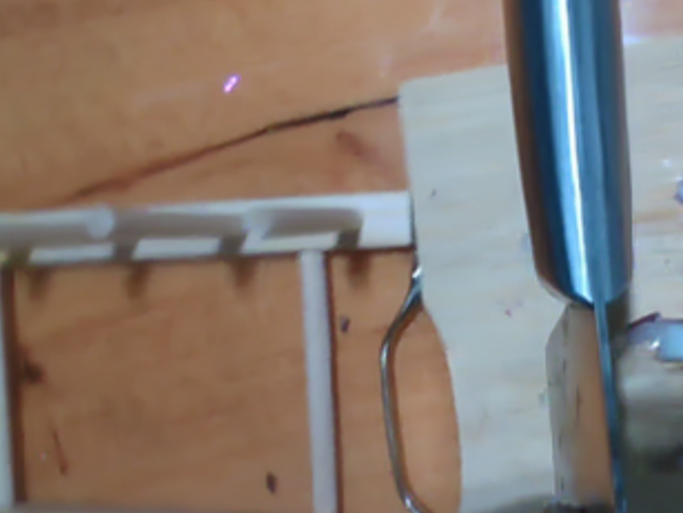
1. Looking at this photo, what's the depth of the spot at 236,49?
Approx. 386 millimetres
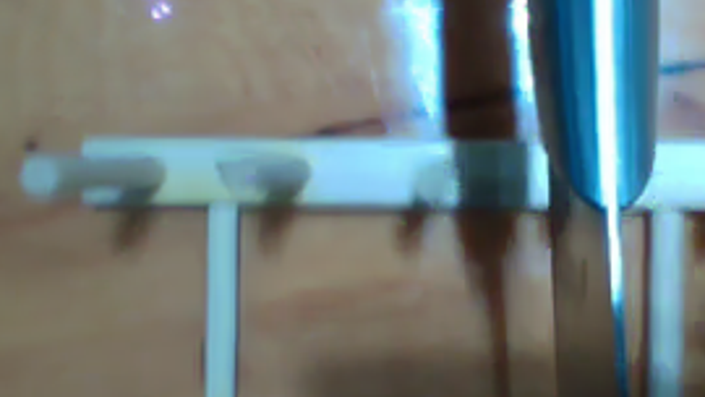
2. Looking at this photo, what's the depth of the spot at 191,173?
Approx. 345 millimetres
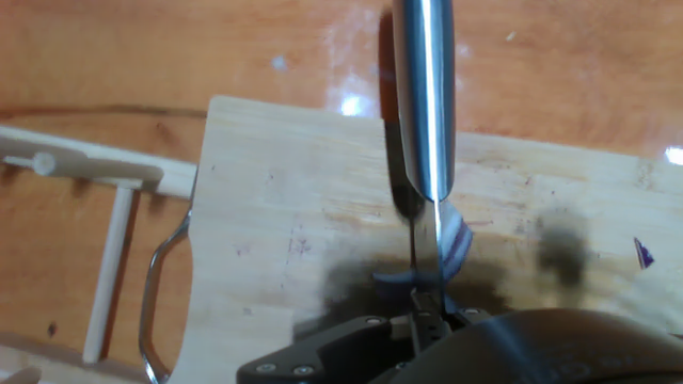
3. Looking at this photo, what's the depth of the spot at 653,175?
Approx. 259 millimetres
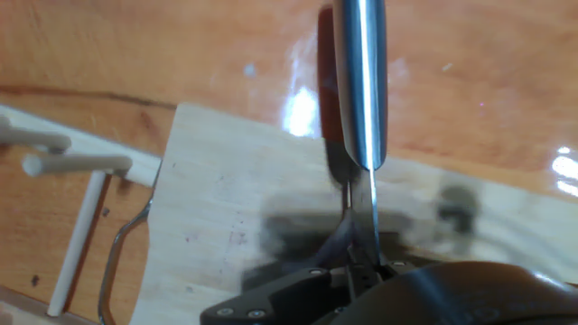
4. Looking at this photo, what's the depth of the spot at 202,120?
Approx. 265 millimetres
